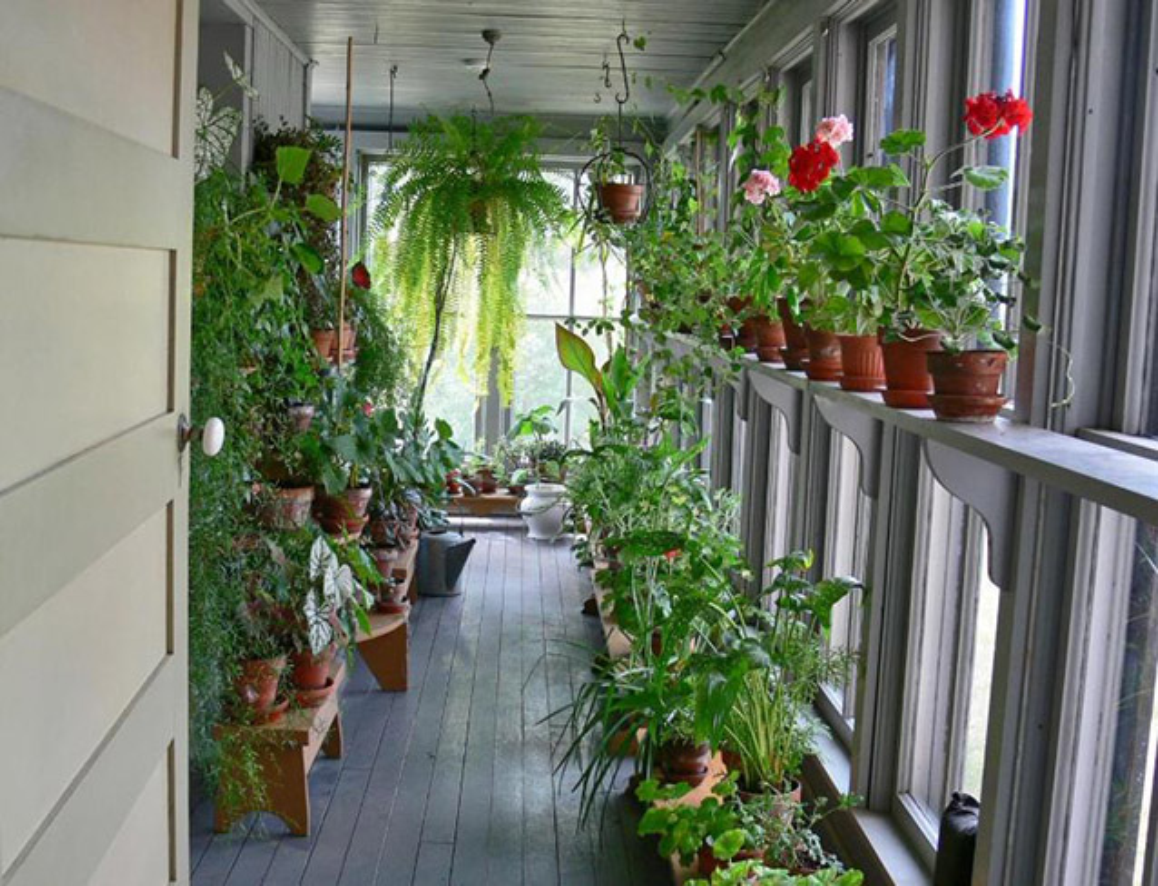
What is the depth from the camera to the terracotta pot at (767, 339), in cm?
346.4
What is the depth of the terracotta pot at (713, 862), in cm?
294.6
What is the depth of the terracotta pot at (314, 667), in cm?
376.8
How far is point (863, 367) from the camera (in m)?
2.520
